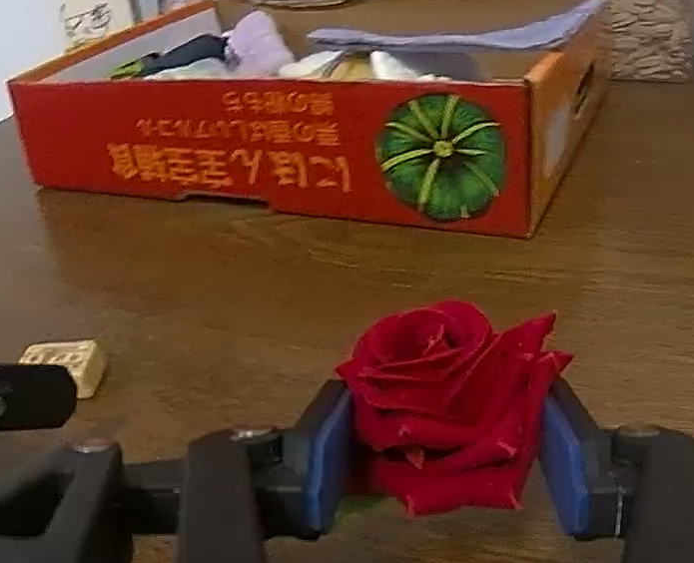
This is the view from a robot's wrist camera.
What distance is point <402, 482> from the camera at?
130 mm.
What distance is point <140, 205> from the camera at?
407 mm.
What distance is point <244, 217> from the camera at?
371 mm.
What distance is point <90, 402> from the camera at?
258 mm.
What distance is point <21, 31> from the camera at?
898 mm.
